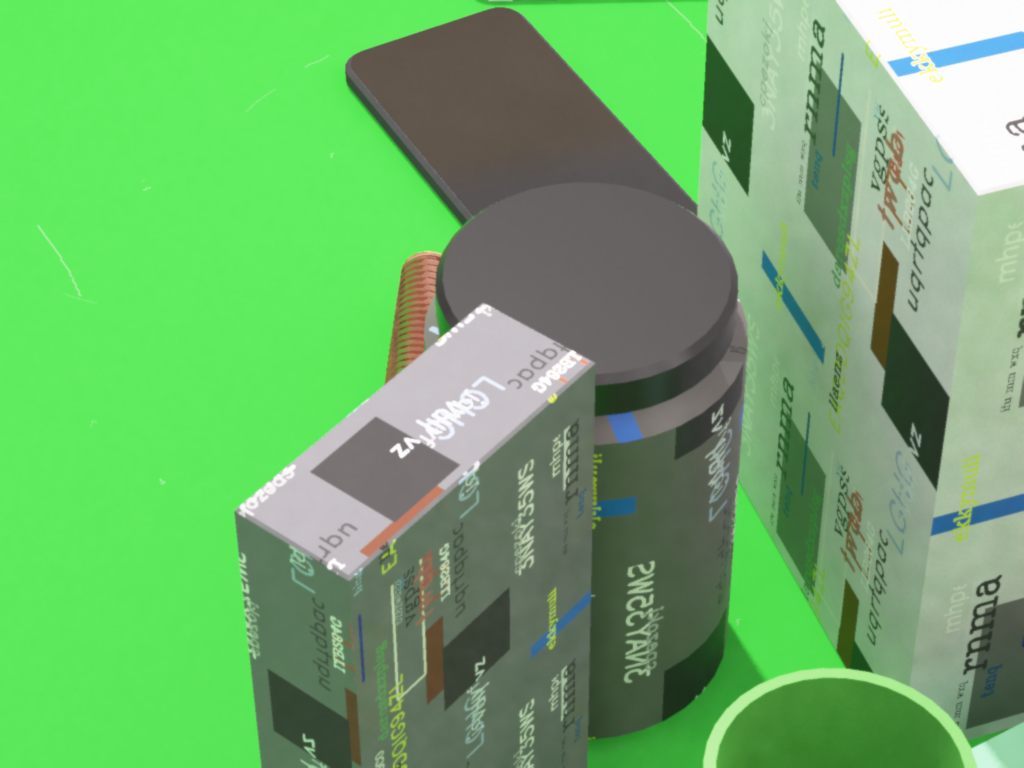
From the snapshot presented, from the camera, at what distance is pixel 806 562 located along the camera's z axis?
85.2 centimetres

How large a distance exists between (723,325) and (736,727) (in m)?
0.11

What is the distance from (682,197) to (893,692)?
319 millimetres

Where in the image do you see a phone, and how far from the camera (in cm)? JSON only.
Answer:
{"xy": [498, 114], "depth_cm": 101.8}

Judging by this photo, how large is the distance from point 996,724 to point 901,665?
4.4 cm

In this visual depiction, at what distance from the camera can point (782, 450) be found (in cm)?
84.9

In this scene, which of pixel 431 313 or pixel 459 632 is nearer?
pixel 459 632

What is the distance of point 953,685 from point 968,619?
0.03 m

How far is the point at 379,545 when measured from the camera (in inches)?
25.53

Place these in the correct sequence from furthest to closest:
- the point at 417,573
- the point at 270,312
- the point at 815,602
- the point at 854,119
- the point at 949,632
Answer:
the point at 270,312 > the point at 815,602 > the point at 949,632 > the point at 854,119 > the point at 417,573

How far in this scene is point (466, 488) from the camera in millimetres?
668

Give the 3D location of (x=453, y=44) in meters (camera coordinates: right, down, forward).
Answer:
(-0.022, -0.125, 1.048)

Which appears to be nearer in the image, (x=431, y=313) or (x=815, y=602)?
(x=431, y=313)

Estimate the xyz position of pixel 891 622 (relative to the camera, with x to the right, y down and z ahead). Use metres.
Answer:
(0.106, 0.067, 0.794)

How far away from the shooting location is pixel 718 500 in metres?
0.77

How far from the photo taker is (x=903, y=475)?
75.8cm

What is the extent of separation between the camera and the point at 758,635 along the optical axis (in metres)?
0.85

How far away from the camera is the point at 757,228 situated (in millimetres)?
823
